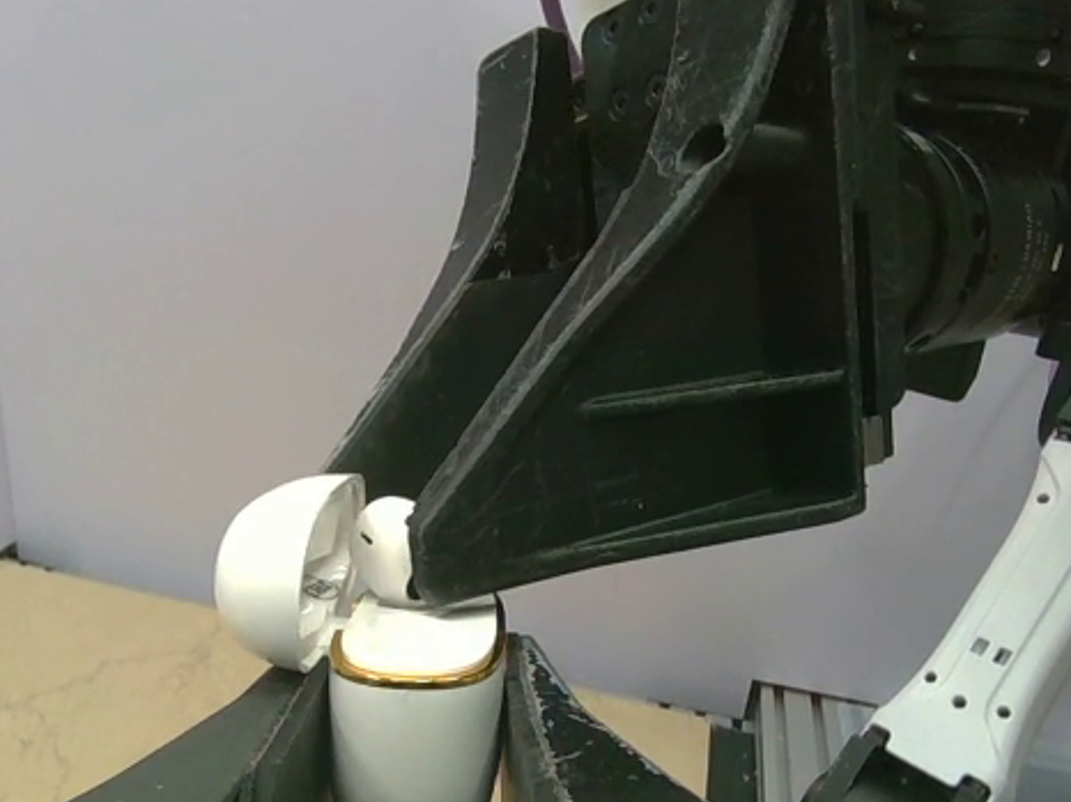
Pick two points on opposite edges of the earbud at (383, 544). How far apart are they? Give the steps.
Real size: about 1.5 cm
Edges: (380, 499), (387, 603)
Apparent size = sqrt((387 - 380)^2 + (603 - 499)^2) = 104 px
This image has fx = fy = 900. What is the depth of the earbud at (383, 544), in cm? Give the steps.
Distance from the camera = focal length * real size / apparent size = 900 * 1.5 / 104 = 13.0 cm
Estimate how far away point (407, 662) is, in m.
0.11
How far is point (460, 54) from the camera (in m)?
0.63
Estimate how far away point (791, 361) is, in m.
0.15
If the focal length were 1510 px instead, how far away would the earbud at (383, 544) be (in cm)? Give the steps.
Distance from the camera = focal length * real size / apparent size = 1510 * 1.5 / 104 = 21.8 cm
